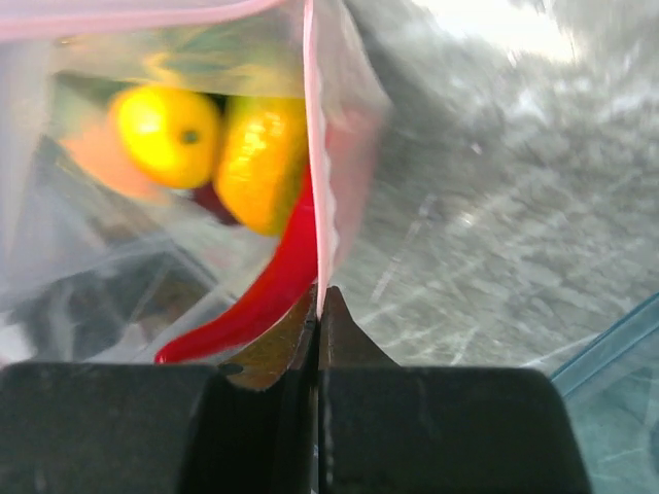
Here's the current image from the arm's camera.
What's the depth to the point at (447,232)? (Unit: cm)
28.7 centimetres.
Between the point at (377,252) and the point at (551,190), what's the distance? (Unit: cm)
13.2 centimetres.
The point at (50,356) is it farther from camera than the point at (521,284)? Reply YES or NO.
YES.
From where the camera is, is the point at (288,164) the more distant one compared to the point at (377,252)? Reply YES or NO.
NO.
Q: distance between the point at (288,164) and the point at (447,232)? (Unit: cm)
12.5 centimetres.
When you look at this photo, can you tell me which of the two, the point at (551,190) or the point at (382,73), is positioned farther away from the camera that took it?
The point at (382,73).
